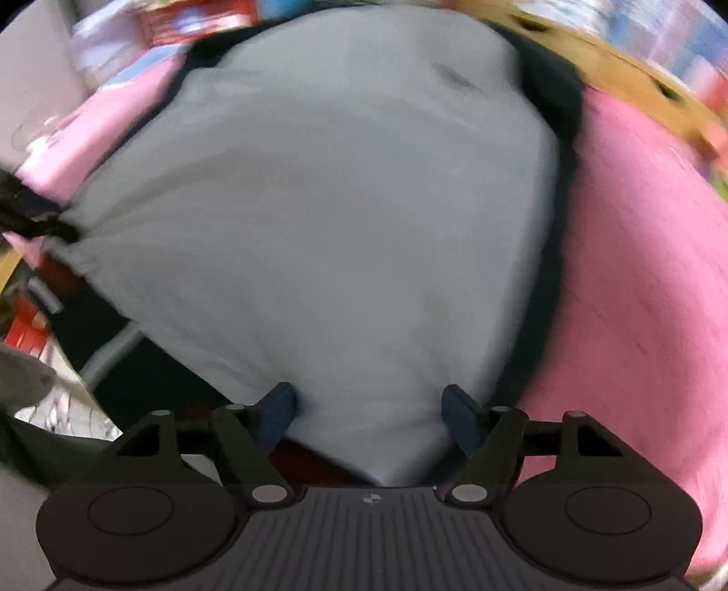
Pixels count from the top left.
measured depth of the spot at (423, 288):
0.19 meters.
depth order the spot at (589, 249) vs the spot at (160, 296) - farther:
The spot at (589, 249).
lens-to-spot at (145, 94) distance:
0.35 meters.
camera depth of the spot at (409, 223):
0.21 meters.
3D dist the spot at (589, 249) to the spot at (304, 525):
0.27 meters.
